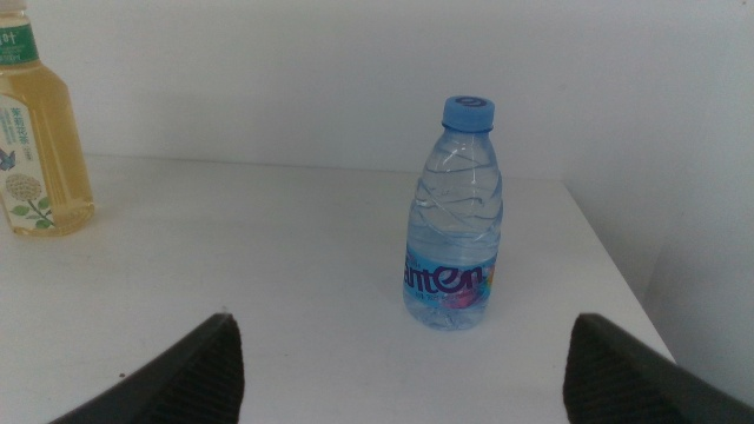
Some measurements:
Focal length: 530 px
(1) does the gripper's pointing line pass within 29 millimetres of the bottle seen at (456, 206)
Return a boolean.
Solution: False
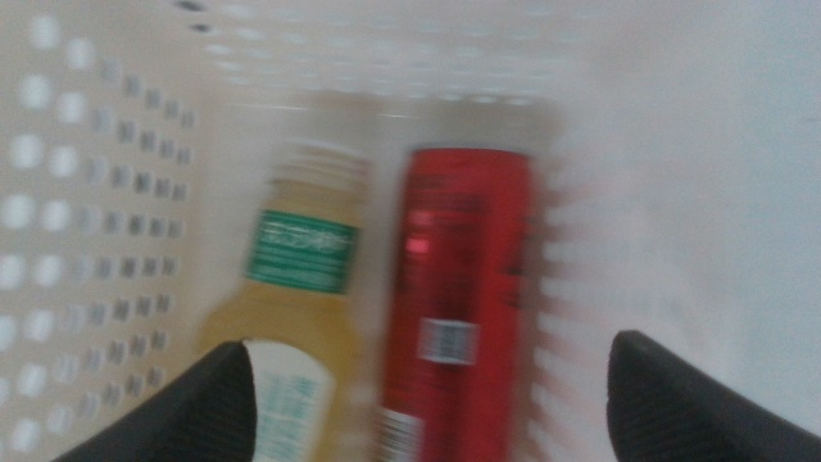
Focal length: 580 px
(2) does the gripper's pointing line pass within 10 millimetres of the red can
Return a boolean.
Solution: False
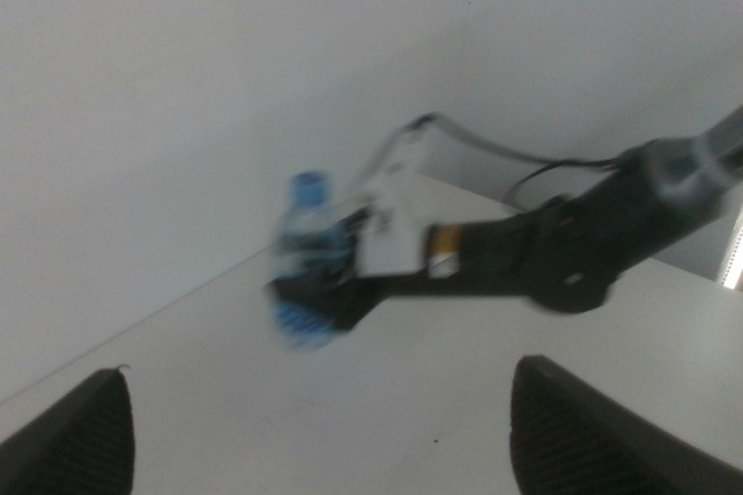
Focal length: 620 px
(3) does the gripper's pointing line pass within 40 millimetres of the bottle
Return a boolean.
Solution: False
